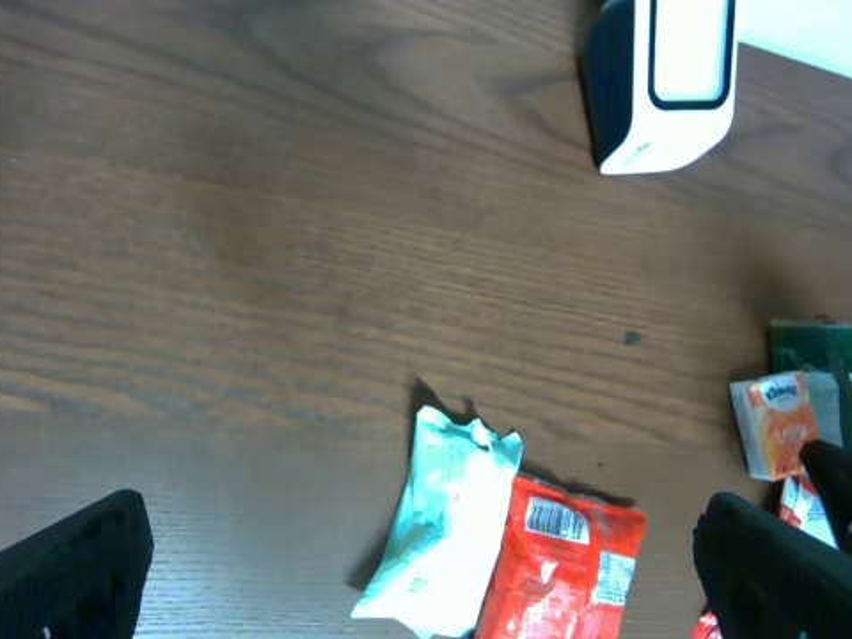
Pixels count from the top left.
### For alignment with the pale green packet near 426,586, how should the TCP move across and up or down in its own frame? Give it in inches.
It's 0.2 in to the right and 8.5 in down.

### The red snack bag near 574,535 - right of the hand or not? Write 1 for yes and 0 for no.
1

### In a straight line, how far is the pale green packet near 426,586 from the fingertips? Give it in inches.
10.6 in, roughly.

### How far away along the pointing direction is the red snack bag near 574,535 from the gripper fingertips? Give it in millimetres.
Approximately 197 mm.

